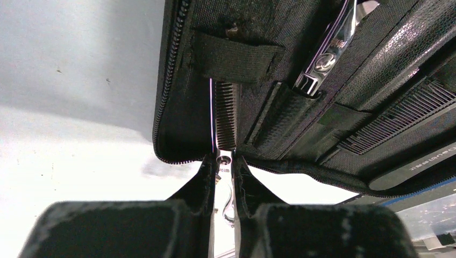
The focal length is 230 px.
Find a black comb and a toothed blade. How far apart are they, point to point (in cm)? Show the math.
Black comb: pixel (400, 114), depth ≈ 12.7 cm
Toothed blade: pixel (226, 113), depth ≈ 11.4 cm
Gap in the image plane ≈ 9.7 cm
Depth gap = 12.7 - 11.4 = 1.3 cm
Total distance = √(gap in the image plane² + depth gap²) = √(9.7² + 1.3²) = 9.8 cm
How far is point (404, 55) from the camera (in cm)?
10.1
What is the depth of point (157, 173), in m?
0.187
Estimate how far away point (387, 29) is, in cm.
9.1
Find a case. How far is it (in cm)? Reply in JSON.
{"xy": [177, 80], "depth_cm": 10.4}
